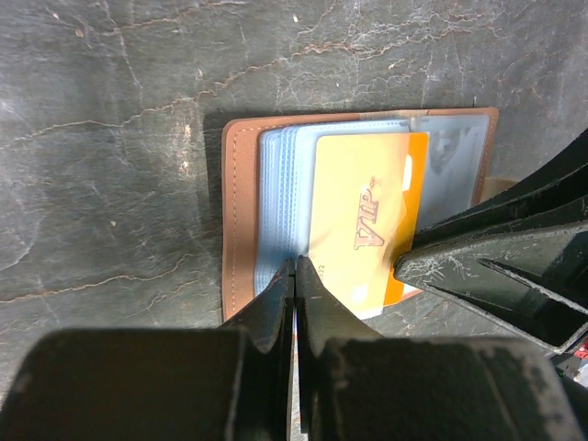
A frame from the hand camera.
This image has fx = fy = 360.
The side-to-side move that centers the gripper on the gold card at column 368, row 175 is 31 millimeters to the right.
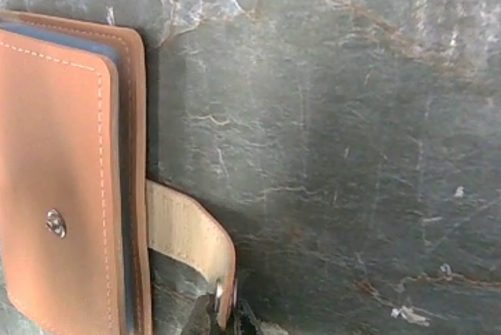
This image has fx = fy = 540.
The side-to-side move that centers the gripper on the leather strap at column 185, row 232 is 10 millimeters to the left.
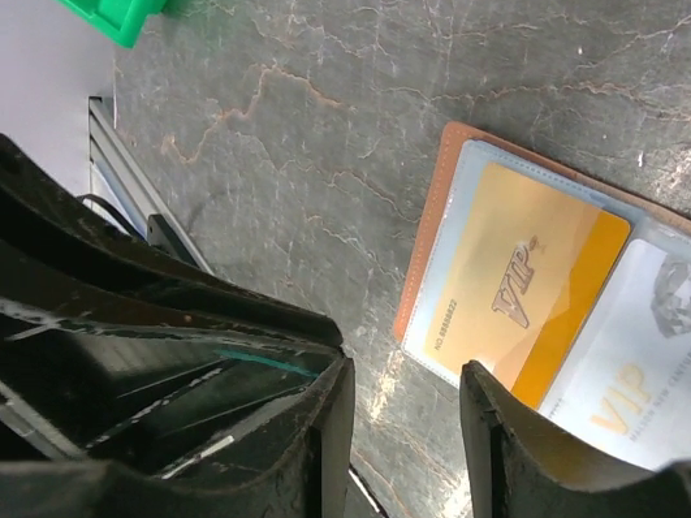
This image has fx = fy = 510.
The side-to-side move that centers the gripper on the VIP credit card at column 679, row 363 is 82 millimeters to the right.
